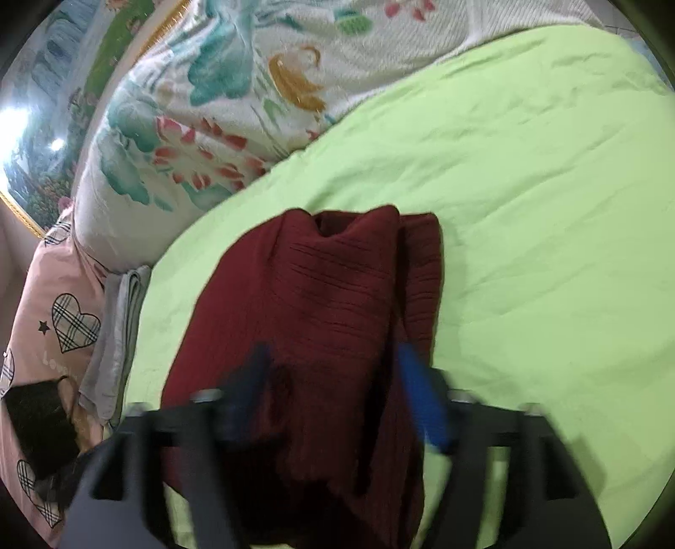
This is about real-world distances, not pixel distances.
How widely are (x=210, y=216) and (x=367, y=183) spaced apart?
36.5cm

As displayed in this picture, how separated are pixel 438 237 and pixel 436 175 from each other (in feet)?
0.224

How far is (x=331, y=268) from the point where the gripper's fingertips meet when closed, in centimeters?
5.1

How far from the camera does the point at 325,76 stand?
0.303m

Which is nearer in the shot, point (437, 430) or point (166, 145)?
point (437, 430)

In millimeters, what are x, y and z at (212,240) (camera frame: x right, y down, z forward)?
(-221, -68, 423)

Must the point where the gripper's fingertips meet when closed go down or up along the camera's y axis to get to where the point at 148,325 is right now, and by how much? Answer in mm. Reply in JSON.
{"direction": "down", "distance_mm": 73}

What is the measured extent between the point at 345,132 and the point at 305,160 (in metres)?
0.072

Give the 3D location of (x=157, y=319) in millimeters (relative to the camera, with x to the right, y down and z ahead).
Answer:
(-385, 86, 458)

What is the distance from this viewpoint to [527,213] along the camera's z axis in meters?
0.129

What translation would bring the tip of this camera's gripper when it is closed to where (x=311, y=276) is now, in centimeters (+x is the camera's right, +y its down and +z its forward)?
(-1.6, -3.8, 3.3)

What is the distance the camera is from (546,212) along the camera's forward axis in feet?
0.392

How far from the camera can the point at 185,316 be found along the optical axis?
38.1 centimetres

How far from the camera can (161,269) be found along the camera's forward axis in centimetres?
54.3

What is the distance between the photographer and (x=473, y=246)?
0.146m

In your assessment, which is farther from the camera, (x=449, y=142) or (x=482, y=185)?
(x=449, y=142)

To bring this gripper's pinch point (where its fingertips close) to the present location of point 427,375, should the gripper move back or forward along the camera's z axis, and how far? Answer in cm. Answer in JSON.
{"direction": "back", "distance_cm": 4.0}

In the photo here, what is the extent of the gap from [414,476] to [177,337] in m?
0.411

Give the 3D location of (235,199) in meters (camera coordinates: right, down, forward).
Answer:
(-0.185, -0.145, 0.436)

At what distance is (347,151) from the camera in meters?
0.285

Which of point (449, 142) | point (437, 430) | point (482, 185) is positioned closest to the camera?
point (437, 430)

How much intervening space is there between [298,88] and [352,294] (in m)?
0.353

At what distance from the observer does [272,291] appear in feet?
0.577

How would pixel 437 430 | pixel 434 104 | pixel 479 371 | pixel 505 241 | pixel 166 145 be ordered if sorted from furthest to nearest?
pixel 166 145
pixel 434 104
pixel 505 241
pixel 479 371
pixel 437 430

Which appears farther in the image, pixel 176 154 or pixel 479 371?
pixel 176 154

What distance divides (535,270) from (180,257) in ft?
1.922

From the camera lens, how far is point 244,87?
31.0 centimetres
